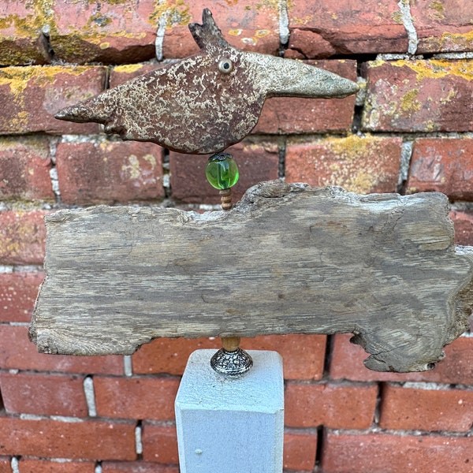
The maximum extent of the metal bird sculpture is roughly 18.7 centimetres.
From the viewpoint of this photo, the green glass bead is 44.1 centimetres away.
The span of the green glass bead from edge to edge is 2.2 centimetres.
